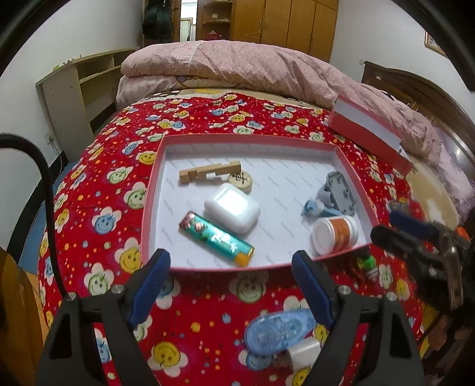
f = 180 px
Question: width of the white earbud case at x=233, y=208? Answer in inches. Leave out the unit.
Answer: 2.1

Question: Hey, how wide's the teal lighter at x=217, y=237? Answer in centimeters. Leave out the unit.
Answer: 2.2

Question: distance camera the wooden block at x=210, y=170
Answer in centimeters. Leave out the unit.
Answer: 21.6

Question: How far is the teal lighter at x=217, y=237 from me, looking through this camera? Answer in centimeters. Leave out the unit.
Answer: 17.6

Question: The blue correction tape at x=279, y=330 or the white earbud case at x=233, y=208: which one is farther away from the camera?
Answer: white earbud case

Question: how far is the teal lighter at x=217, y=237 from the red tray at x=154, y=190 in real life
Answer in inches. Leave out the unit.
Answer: 3.5

